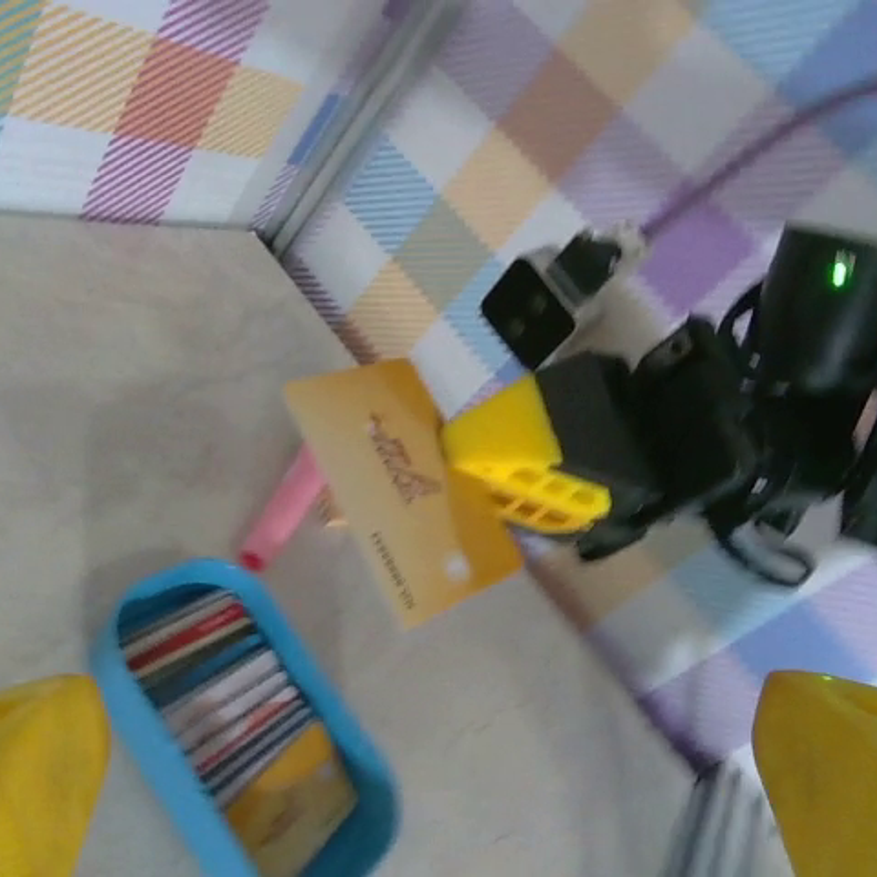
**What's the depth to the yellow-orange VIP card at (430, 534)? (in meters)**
The depth of the yellow-orange VIP card at (430, 534) is 0.226 meters.

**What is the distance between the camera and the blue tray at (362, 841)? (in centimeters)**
In camera coordinates, the blue tray at (362, 841) has a depth of 39.1 centimeters.

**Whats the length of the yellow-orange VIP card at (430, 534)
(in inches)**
The maximum extent of the yellow-orange VIP card at (430, 534) is roughly 3.3 inches.

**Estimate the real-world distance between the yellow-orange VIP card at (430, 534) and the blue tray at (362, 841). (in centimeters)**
The 3D distance between the yellow-orange VIP card at (430, 534) and the blue tray at (362, 841) comes to 25.4 centimeters.

